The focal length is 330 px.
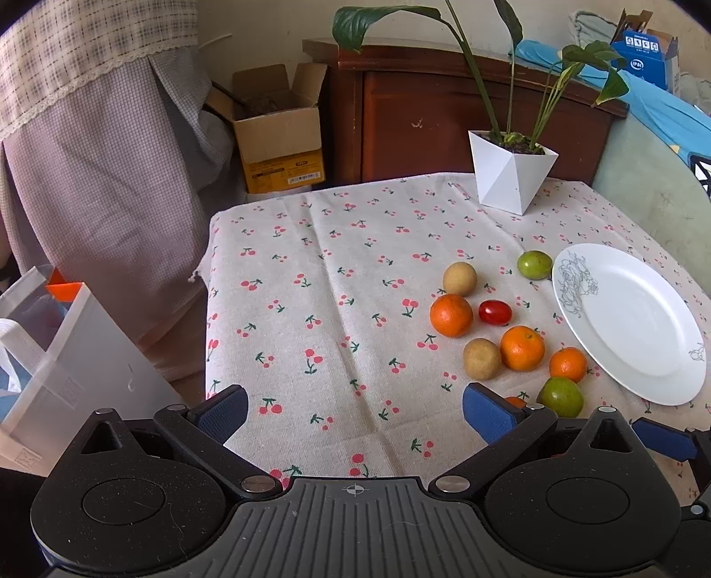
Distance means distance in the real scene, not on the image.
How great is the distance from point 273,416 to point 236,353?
5.4 centimetres

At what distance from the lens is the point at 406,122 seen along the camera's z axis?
1.125ft

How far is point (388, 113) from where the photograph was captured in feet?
1.086

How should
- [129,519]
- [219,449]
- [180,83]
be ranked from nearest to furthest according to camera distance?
1. [129,519]
2. [219,449]
3. [180,83]

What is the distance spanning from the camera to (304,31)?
0.518 meters

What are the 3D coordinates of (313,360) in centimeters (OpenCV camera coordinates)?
(-2.8, 3.5, 21.6)

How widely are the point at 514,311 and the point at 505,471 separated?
0.700ft

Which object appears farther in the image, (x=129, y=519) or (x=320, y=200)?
(x=320, y=200)

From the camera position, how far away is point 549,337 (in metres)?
0.234

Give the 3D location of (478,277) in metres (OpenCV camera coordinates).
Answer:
(0.107, -0.027, 0.280)

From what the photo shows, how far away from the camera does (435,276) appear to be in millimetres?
279

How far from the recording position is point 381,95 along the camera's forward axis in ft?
1.027

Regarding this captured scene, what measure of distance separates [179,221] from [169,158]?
0.089 metres

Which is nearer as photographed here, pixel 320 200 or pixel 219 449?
pixel 219 449

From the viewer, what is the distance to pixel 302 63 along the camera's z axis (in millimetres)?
534

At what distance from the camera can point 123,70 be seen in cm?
23.1

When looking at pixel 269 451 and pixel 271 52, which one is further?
pixel 271 52

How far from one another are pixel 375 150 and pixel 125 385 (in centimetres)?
39.4

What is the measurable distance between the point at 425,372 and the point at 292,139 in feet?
1.293

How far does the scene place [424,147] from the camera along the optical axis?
37.4 centimetres

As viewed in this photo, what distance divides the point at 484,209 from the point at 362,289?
212mm

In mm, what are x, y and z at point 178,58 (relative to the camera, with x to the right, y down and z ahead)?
(-233, -324, 294)

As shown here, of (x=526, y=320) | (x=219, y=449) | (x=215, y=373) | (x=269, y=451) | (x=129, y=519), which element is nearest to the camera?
(x=129, y=519)
